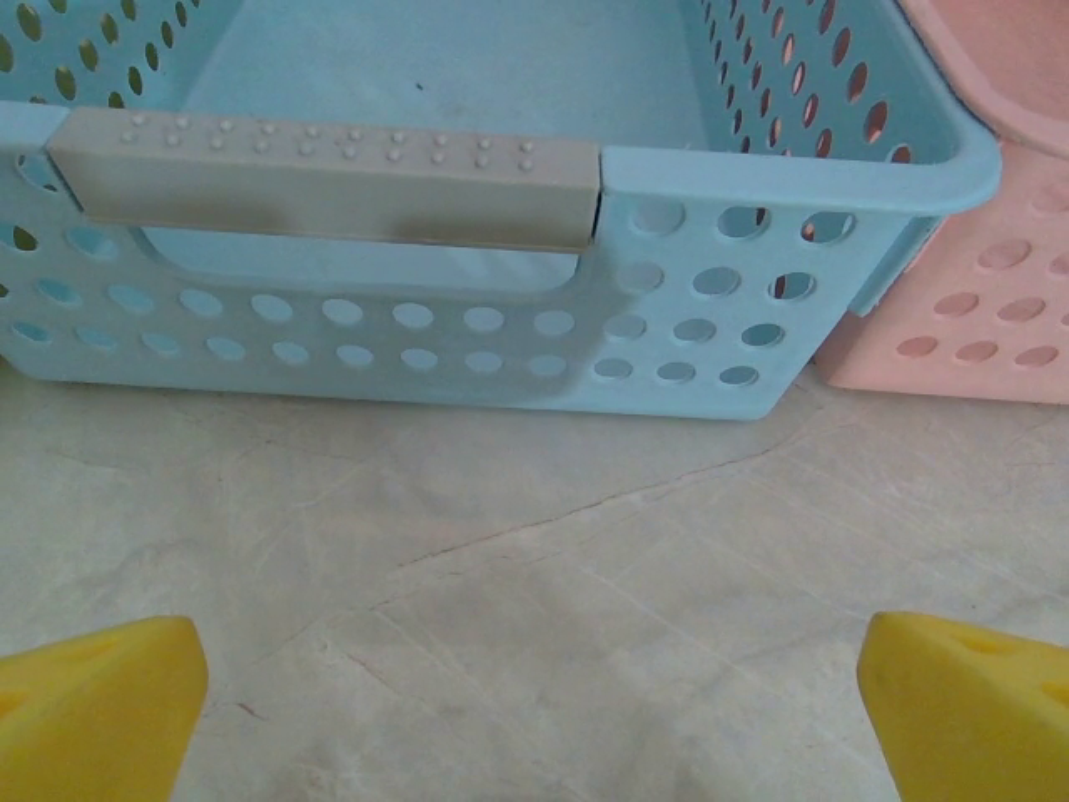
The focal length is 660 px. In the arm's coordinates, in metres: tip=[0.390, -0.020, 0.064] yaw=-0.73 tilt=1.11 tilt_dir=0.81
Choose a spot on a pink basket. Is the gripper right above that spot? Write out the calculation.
Pink basket: pixel (974, 321)
Spot straight below the gripper: (516, 722)
Gap right in the picture ≈ 0.102 m
Gap up in the picture ≈ 0.075 m
Picture right, in the arm's axes = (cos(yaw), sin(yaw)) = (cos(-0.73), sin(-0.73)) = (0.745, -0.667)
Picture up, in the arm's axes = (-sin(yaw), cos(yaw)) = (0.667, 0.745)
Move = gap right × picture right + gap up × picture up = 0.102 × (0.745, -0.667) + 0.075 × (0.667, 0.745) = (0.126, -0.012) m
Goal = tip + move = (0.390, -0.020) + (0.126, -0.012) = (0.516, -0.032) m
Distance to move = √(0.126² + (-0.012)²) = 0.127 m
Lined up (within 0.02 m)? 0.127 ≥ 0.02, so no
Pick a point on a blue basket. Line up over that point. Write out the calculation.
Blue basket: pixel (729, 251)
Spot straight below the gripper: (516, 722)
Gap right in the picture ≈ 0.035 m
Gap up in the picture ≈ 0.064 m
Picture right, in the arm's axes = (cos(yaw), sin(yaw)) = (cos(-0.73), sin(-0.73)) = (0.745, -0.667)
Picture up, in the arm's axes = (-sin(yaw), cos(yaw)) = (0.667, 0.745)
Move = gap right × picture right + gap up × picture up = 0.035 × (0.745, -0.667) + 0.064 × (0.667, 0.745) = (0.069, 0.024) m
Goal = tip + move = (0.390, -0.020) + (0.069, 0.024) = (0.459, 0.004) m
Distance to move = √(0.069² + 0.024²) = 0.073 m
Lined up to begin with (within 0.02 m)? 0.073 ≥ 0.02, so no
